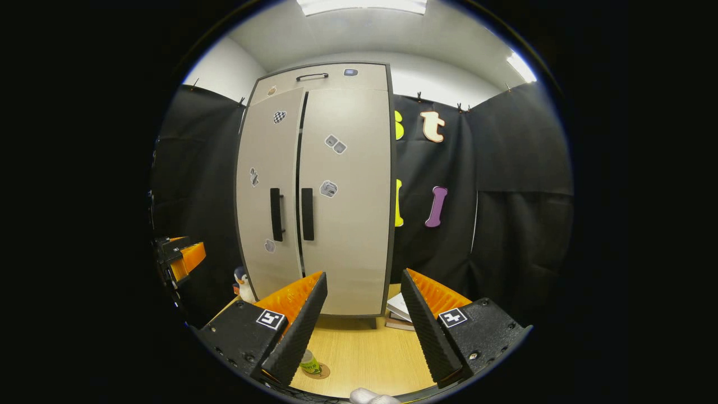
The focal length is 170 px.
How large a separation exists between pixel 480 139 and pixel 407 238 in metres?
1.10

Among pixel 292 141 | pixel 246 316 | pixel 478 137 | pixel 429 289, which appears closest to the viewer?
pixel 246 316

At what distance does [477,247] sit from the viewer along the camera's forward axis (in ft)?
3.42

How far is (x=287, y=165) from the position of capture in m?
0.39

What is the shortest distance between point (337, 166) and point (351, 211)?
0.13 meters

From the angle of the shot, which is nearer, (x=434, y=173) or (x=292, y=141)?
(x=292, y=141)

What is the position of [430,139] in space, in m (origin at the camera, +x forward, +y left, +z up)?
(1.023, -0.511, 0.616)

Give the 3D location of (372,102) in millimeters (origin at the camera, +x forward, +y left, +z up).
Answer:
(379, -37, 371)

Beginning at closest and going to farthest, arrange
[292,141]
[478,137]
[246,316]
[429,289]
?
[246,316] → [429,289] → [292,141] → [478,137]

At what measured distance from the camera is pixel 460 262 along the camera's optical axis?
1.12 m

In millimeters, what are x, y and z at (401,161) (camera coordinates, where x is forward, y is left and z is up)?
(1031, -275, 395)

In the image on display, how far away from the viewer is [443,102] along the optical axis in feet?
3.19

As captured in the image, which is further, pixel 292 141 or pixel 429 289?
pixel 292 141

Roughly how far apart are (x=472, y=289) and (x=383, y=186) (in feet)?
4.14

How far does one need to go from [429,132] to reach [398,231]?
0.85 meters

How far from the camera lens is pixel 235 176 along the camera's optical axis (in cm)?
39.4

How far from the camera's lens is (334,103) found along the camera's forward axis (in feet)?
1.21

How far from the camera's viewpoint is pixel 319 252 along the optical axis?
43.6 centimetres

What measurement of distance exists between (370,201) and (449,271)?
1.13 metres

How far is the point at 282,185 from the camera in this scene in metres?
0.40

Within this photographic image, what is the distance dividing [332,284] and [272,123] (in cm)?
56.7

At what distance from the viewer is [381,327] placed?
51.2 centimetres
